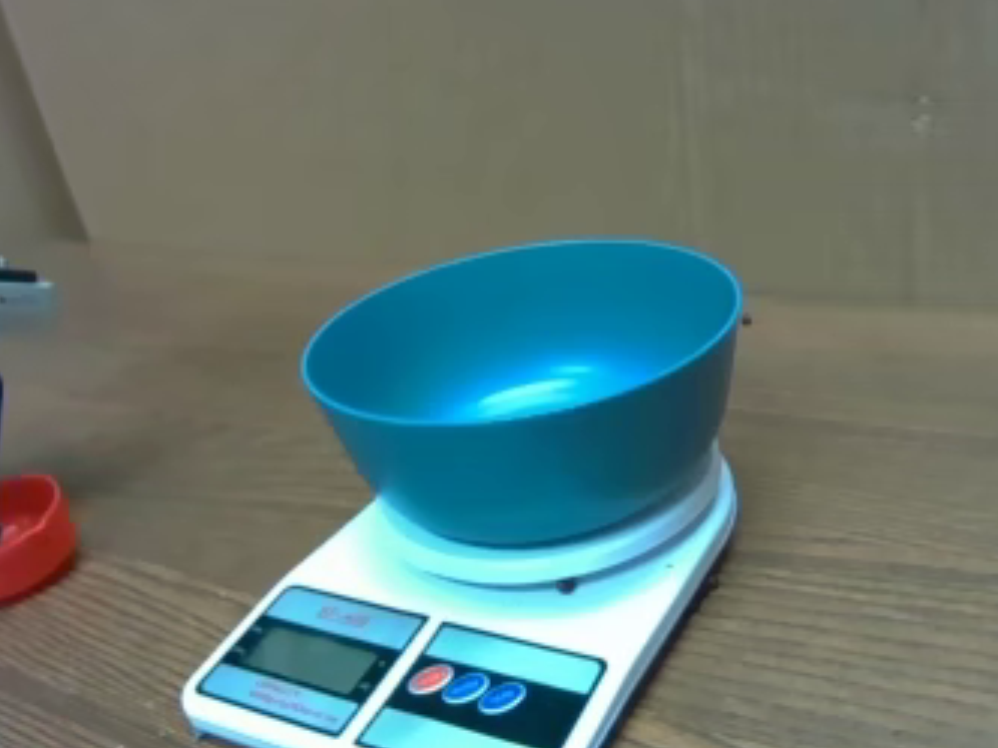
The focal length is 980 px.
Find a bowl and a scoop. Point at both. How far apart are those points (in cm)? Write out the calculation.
Bowl: pixel (515, 380), depth ≈ 45.2 cm
Scoop: pixel (34, 548), depth ≈ 43.1 cm
Offset across the image ≈ 22.5 cm
Depth offset = 45.2 - 43.1 = 2.1 cm
Straight-line distance = √(offset across the image² + depth offset²) = √(22.5² + 2.1²) = 22.6 cm
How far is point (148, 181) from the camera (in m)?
0.89
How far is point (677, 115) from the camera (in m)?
0.62
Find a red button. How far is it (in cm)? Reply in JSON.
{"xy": [437, 677], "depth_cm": 33.1}
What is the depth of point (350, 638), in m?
0.35
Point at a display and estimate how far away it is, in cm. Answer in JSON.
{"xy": [317, 662], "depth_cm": 34.7}
